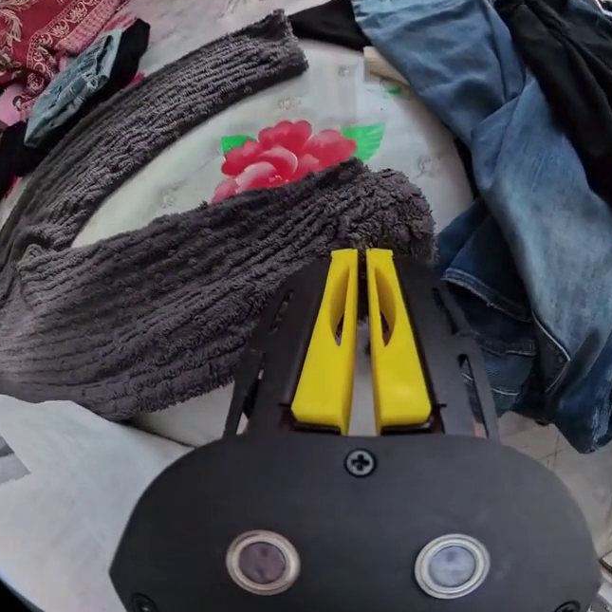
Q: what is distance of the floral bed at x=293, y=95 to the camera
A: 37.6 centimetres
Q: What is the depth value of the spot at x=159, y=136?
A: 40.2 centimetres
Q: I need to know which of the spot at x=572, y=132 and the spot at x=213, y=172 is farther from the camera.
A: The spot at x=213, y=172
